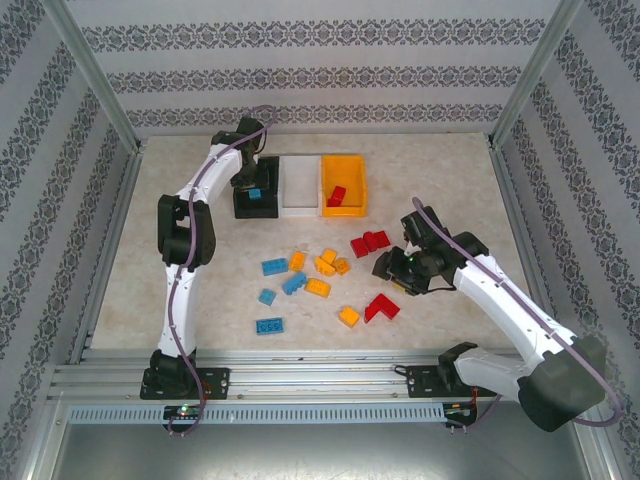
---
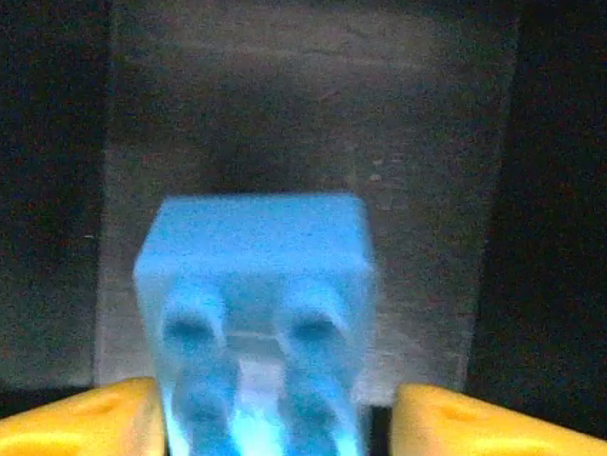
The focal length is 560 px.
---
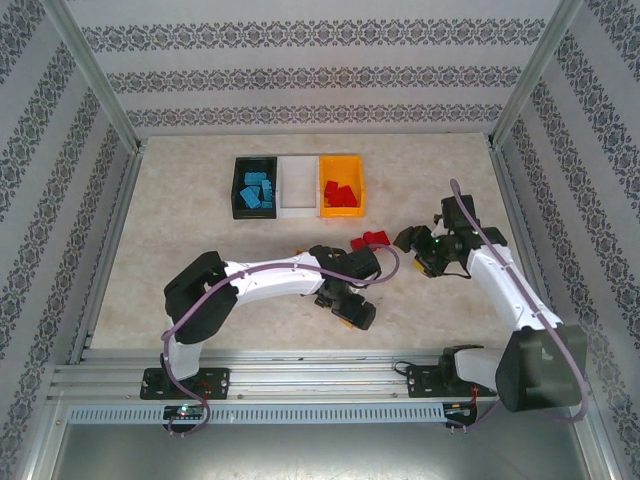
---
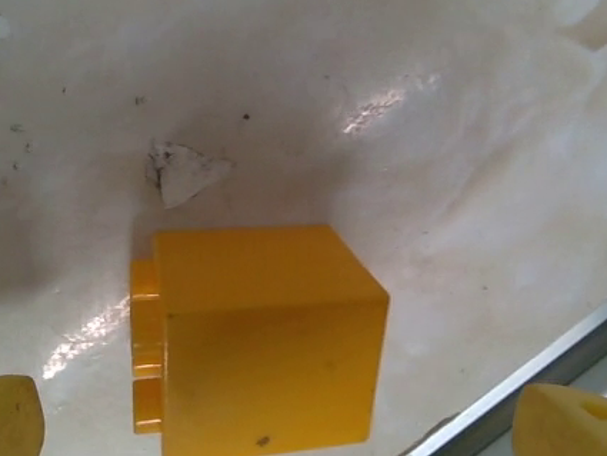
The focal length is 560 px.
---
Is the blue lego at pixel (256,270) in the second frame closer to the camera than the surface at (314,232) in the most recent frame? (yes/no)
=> yes
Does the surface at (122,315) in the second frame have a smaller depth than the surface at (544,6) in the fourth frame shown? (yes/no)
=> no
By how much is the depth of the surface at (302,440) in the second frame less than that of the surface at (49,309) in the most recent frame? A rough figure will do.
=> 0.03 m
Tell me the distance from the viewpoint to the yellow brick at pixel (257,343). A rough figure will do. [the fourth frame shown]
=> 0.09 m
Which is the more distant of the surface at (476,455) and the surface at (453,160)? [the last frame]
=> the surface at (476,455)
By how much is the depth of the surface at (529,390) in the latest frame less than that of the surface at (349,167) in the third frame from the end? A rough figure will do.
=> 0.05 m
